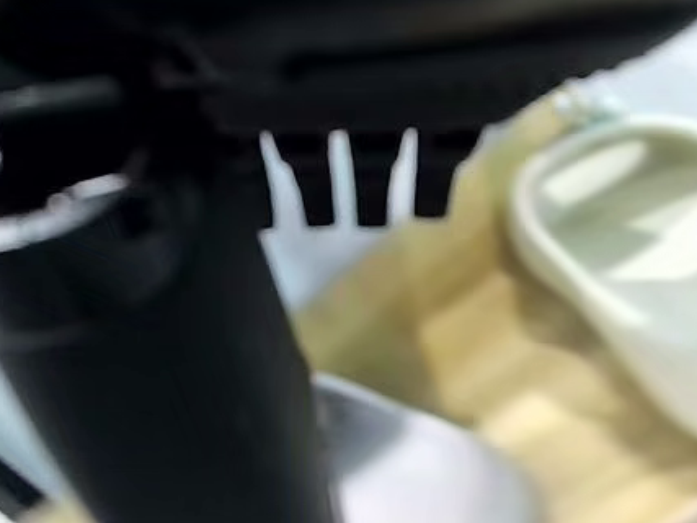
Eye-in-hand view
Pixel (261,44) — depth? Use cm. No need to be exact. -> It's about 5 centimetres away.
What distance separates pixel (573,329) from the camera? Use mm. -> Estimated at 250 millimetres.
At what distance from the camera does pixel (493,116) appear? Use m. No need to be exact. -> Estimated at 0.07 metres.
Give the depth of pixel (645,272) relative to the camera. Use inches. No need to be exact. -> I'd say 9 inches.
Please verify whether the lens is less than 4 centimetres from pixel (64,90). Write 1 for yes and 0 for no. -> 0
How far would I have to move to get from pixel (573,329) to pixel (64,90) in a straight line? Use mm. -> About 251 millimetres, straight-line.
